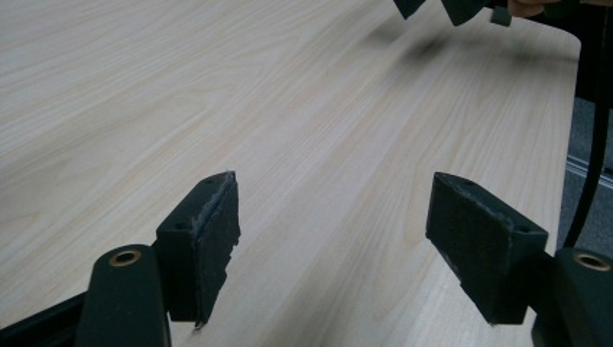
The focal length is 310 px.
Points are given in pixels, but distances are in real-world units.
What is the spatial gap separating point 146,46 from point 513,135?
0.991ft

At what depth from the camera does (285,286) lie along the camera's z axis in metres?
0.148

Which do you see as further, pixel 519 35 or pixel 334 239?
pixel 519 35

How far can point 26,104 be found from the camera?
21.3 cm

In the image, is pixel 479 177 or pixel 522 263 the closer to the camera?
pixel 522 263

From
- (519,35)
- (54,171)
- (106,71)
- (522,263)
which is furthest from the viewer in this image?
(519,35)

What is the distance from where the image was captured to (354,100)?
240mm

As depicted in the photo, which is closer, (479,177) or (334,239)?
(334,239)

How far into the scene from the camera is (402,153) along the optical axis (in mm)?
208

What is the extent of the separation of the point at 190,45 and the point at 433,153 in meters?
0.220

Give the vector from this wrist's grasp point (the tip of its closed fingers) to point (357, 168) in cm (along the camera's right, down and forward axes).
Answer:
(2.2, -1.1, 8.4)

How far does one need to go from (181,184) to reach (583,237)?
1.170 metres

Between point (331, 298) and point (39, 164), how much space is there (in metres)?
0.183

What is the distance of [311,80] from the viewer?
0.830 feet

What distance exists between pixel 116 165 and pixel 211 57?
0.126 meters

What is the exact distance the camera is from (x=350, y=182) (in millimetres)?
190

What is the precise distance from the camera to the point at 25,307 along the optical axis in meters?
0.134

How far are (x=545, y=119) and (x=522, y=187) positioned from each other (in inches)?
3.36

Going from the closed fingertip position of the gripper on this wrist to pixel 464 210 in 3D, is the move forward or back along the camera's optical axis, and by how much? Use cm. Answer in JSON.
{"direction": "back", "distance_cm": 2.9}

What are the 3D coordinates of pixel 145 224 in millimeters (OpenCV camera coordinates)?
(-84, 27, 163)

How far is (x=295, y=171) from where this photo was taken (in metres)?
0.193

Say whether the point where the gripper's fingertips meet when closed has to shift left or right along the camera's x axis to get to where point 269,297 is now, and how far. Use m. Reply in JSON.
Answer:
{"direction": "left", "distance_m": 0.027}

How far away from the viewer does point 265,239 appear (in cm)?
16.3

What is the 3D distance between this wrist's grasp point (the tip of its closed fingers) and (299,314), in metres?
0.063

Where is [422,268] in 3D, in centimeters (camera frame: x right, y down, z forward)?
(5.9, 4.8, 15.8)

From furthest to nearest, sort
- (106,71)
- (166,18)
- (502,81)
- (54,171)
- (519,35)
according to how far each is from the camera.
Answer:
(519,35) → (166,18) → (502,81) → (106,71) → (54,171)

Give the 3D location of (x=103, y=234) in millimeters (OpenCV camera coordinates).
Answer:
(-103, 31, 157)
